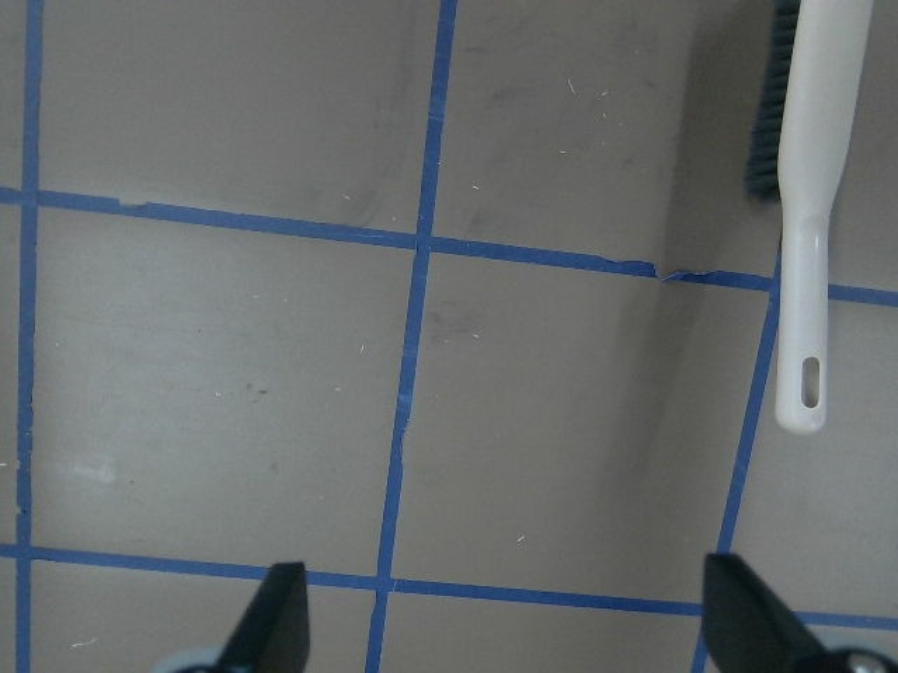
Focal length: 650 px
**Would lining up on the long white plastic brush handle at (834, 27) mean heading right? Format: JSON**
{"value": true}

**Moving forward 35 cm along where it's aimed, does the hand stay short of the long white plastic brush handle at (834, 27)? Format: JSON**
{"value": false}

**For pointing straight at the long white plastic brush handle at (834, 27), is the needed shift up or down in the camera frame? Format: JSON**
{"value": "up"}

